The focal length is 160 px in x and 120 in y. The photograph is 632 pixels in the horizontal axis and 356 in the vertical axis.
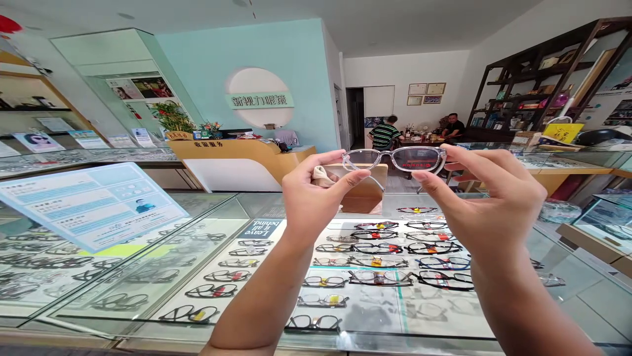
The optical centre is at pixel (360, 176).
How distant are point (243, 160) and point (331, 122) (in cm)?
153.2

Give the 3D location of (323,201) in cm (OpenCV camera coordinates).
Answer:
(-4.2, 3.8, 17.8)

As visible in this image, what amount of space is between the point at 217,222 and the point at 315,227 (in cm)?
100.9

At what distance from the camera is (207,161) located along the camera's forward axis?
1.937 meters

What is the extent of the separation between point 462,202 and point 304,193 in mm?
160

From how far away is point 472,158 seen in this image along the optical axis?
147 mm

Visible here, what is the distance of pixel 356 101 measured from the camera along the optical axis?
16.932ft

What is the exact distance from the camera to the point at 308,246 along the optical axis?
0.190m

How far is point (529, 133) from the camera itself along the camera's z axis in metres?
1.560

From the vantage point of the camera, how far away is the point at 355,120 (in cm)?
587.7

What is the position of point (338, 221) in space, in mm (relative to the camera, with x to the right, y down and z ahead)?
(-107, 302, 790)

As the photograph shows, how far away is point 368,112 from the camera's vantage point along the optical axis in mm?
3884

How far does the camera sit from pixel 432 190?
0.515ft

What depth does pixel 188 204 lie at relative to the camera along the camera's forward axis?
1.005 m

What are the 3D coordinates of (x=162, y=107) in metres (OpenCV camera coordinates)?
(-1.950, -0.903, 1.546)
